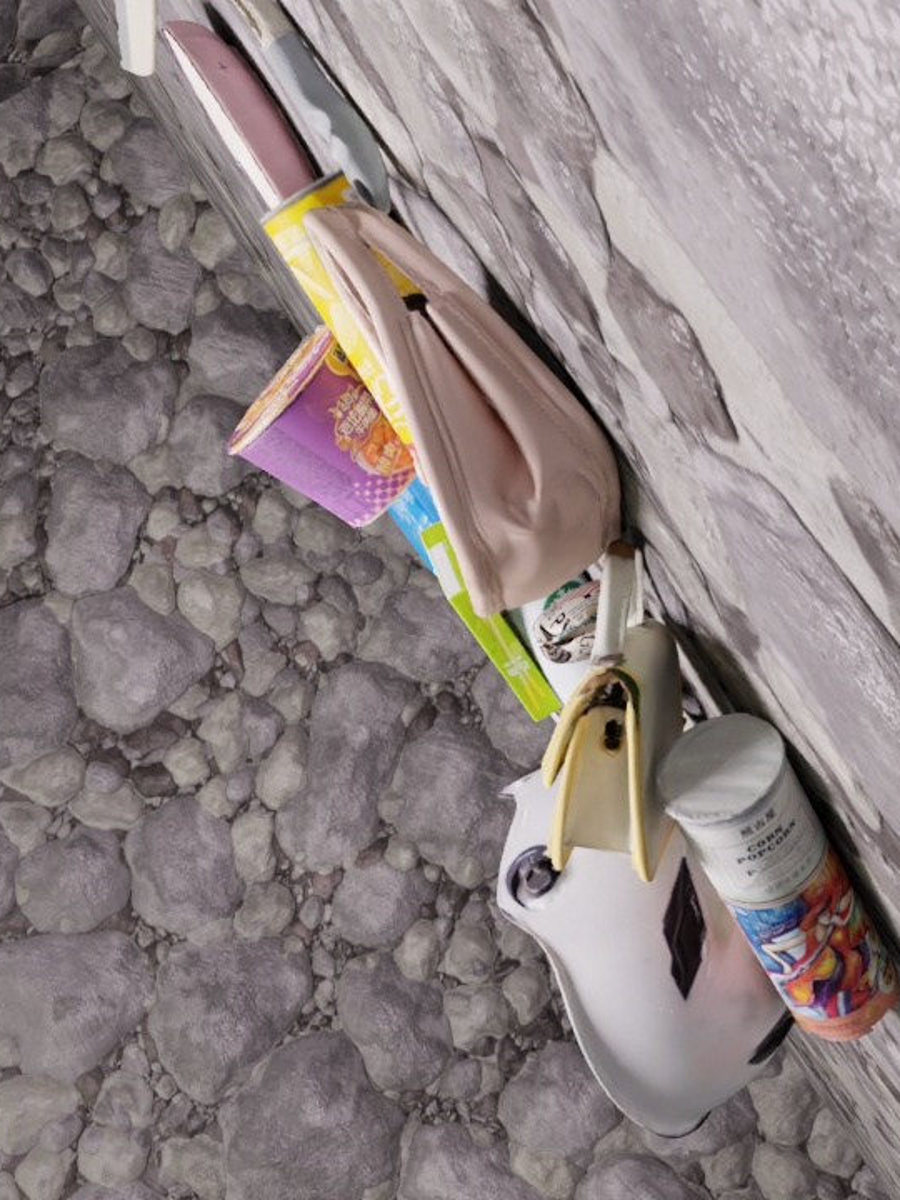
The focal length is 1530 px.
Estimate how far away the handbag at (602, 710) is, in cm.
84.8
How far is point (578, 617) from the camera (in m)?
0.99
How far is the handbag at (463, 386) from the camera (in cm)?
81.0
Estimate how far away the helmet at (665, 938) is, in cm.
98.4
